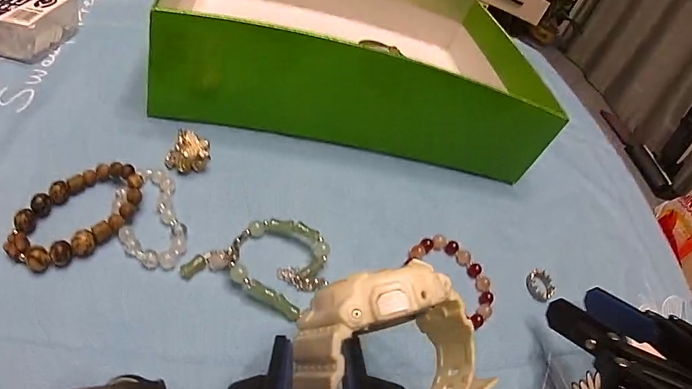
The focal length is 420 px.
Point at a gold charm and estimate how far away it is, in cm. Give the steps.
Position in the image: (188, 156)
Opposite edges: (180, 173), (198, 136)
Span in pixels = sqrt((198 - 180)**2 + (173 - 136)**2) = 41 px
True span ~ 2.2 cm
Depth = focal length * true span / span in pixels = 420 * 2.2 / 41 = 22.5 cm
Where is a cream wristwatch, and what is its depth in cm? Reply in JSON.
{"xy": [368, 299], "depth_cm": 11.3}
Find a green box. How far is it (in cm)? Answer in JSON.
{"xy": [301, 71], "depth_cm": 21.1}
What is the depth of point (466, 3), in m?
0.357
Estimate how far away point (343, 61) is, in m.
0.207
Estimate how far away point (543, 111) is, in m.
0.236
